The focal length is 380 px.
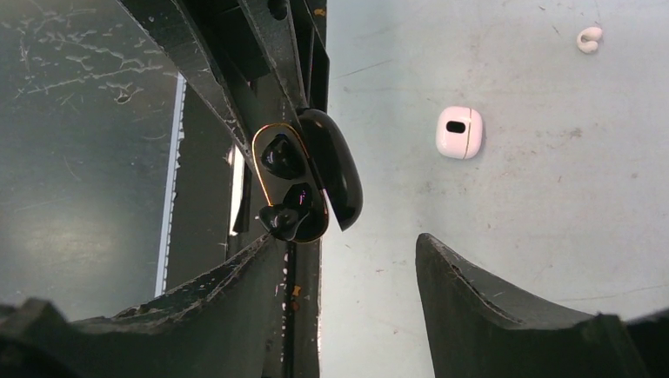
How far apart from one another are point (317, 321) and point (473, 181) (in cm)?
21.0

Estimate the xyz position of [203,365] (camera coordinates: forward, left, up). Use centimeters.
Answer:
(7.3, 2.6, -3.5)

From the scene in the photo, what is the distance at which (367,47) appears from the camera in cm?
42.1

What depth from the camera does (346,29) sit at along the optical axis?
42.8cm

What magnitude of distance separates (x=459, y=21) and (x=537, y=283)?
0.971 ft

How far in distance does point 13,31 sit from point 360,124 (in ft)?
1.375

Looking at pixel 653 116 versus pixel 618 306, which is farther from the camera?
pixel 653 116

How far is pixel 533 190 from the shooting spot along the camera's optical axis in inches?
14.66

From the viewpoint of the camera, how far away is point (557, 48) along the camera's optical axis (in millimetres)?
407

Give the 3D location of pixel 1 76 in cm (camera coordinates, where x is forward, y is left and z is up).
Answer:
(43.5, 37.5, 12.6)

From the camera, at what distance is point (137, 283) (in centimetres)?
37.2

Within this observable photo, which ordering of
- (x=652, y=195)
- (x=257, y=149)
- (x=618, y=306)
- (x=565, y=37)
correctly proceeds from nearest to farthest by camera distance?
(x=257, y=149) → (x=618, y=306) → (x=652, y=195) → (x=565, y=37)

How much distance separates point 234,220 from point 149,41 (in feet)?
0.770

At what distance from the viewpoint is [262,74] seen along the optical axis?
207 mm

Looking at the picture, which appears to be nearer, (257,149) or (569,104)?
(257,149)

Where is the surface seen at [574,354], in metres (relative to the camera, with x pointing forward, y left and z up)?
(0.046, -0.031, -0.021)

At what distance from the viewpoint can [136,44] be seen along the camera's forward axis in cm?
43.5

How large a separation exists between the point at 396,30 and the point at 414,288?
11.14 inches

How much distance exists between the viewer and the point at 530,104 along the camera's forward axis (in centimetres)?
39.4

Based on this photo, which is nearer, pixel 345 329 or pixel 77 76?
pixel 345 329

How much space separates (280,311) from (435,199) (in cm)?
18.8

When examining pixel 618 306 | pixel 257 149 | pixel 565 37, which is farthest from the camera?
pixel 565 37

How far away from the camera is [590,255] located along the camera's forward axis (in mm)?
354
